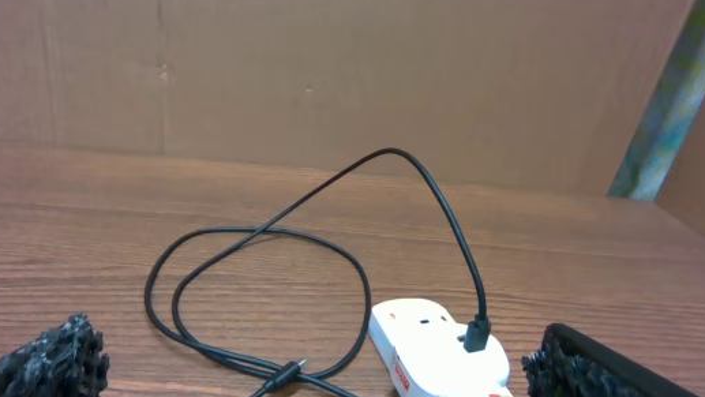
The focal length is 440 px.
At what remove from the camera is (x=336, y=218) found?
511mm

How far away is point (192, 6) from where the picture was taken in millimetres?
527

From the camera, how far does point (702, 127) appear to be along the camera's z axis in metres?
0.624

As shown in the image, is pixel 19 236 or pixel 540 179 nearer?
pixel 19 236

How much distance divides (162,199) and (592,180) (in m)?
0.602

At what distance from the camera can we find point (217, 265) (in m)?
0.405

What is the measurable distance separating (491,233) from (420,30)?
10.57 inches

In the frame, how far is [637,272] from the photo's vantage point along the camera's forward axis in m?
0.501

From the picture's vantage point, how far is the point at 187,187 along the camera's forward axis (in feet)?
1.733

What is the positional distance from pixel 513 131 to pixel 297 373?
0.473 meters

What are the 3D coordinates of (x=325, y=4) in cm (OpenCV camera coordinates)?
(-3.4, -24.1, 54.0)

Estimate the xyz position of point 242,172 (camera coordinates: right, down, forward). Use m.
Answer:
(-0.148, -0.035, 0.583)

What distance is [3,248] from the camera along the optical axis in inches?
14.96

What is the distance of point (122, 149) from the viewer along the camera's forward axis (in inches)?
23.46

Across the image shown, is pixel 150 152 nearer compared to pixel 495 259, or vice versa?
pixel 495 259

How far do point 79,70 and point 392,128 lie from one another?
0.421 meters

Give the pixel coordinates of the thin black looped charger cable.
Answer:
[389, 150]

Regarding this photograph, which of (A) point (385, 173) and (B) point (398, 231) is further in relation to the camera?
(A) point (385, 173)
